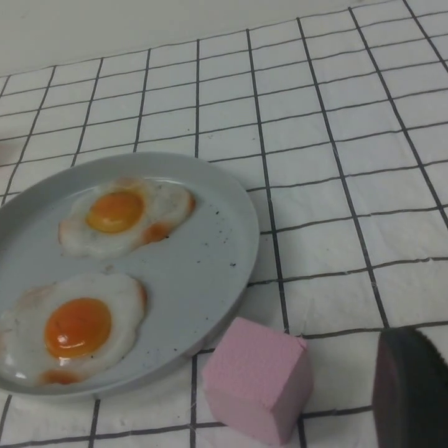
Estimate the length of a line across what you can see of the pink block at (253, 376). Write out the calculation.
Actual size ≈ 4.7 cm
Edge pixels: (210, 356), (306, 402)
Size in pixels = √((306 - 210)² + (402 - 356)²) = 106 px
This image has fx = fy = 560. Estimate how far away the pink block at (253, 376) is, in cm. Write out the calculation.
Distance from the camera = focal length · actual size / size in pixels = 560 · 4.7 / 106 = 24.8 cm
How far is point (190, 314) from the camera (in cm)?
30.2
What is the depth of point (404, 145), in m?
0.37
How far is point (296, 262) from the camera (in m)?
0.32
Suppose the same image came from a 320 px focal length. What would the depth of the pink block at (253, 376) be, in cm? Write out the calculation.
Distance from the camera = focal length · actual size / size in pixels = 320 · 4.7 / 106 = 14.2 cm
